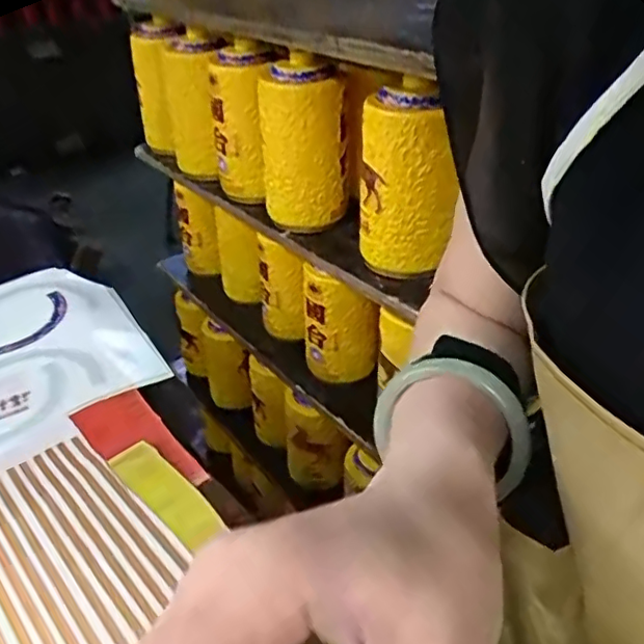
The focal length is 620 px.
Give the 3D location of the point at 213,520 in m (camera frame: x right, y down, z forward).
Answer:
(-0.063, 0.116, 0.363)

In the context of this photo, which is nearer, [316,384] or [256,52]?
[256,52]

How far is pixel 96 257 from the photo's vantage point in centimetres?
180.3

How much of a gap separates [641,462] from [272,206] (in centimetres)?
53.7

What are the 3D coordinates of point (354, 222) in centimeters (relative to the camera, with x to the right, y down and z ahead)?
(3.5, -10.7, 67.0)

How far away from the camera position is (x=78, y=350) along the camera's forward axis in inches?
19.41

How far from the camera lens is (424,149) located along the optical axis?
51.4 centimetres

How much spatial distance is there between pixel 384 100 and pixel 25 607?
44.2cm

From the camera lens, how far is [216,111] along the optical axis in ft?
2.322

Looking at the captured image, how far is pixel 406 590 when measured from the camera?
0.518ft

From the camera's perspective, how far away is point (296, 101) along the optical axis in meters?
0.599

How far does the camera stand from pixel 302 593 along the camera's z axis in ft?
0.482

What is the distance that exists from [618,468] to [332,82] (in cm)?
50.0

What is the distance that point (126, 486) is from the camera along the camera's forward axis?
1.233 ft

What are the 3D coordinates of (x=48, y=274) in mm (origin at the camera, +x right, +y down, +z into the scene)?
(-260, -45, 591)

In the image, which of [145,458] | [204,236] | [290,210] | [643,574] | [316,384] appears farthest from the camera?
[204,236]

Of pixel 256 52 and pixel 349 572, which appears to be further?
pixel 256 52

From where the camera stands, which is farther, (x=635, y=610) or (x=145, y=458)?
(x=145, y=458)

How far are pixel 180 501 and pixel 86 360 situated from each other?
6.48 inches

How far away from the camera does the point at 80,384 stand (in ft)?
1.506

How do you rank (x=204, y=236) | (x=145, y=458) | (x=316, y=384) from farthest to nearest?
(x=204, y=236), (x=316, y=384), (x=145, y=458)

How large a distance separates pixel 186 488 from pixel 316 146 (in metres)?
0.381

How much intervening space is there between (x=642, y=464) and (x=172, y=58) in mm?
750
